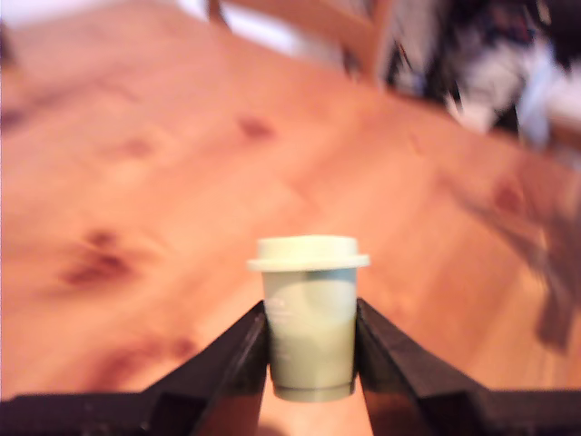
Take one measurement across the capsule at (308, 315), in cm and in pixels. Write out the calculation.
Physical span ≈ 4.3 cm
Endpoints: (308, 235), (308, 401)
Apparent span = 401 − 235 = 166 px
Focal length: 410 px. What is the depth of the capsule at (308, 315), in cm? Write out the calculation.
Depth = focal length × physical span ÷ apparent span = 410 × 4.3 ÷ 166 = 10.6 cm
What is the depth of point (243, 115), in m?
0.411
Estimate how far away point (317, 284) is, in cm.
10.6
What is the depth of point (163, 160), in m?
0.355
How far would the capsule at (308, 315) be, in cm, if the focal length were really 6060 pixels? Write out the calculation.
Depth = focal length × physical span ÷ apparent span = 6060 × 4.3 ÷ 166 = 157.0 cm
